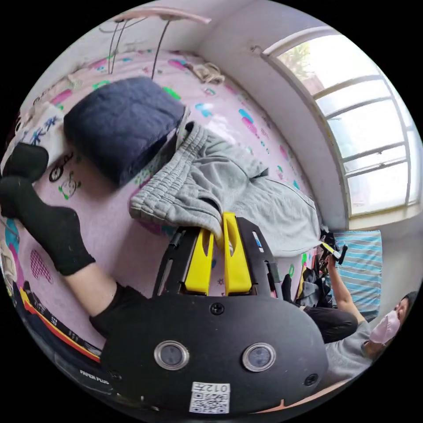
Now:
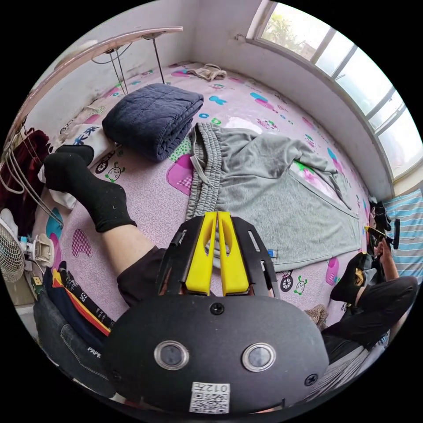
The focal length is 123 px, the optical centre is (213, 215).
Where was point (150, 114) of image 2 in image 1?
[119, 126]
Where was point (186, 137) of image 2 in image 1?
[157, 155]
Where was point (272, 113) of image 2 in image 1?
[254, 138]
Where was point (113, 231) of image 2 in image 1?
[75, 276]
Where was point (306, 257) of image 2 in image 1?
hidden
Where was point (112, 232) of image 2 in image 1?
[74, 277]
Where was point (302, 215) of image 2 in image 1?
hidden
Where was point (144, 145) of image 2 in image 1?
[106, 168]
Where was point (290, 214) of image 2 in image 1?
hidden
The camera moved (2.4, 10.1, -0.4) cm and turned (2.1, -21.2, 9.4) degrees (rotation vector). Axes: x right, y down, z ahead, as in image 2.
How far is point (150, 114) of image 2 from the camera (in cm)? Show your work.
Match in image 1: (119, 126)
Lens distortion: too large to triangulate
Depth ≈ 19.6 cm
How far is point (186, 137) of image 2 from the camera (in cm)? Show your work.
Match in image 1: (157, 155)
Lens distortion: too large to triangulate
Depth ≈ 31.3 cm
